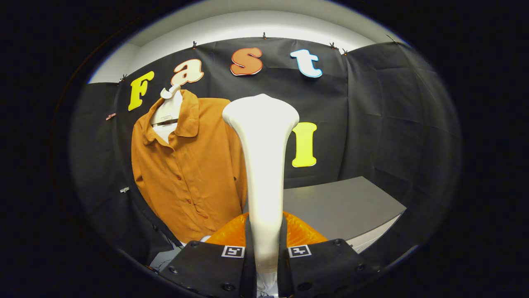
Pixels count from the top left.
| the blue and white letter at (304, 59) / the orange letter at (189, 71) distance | 732 mm |
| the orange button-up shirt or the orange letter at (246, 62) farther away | the orange letter |
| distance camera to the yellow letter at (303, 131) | 784 mm |
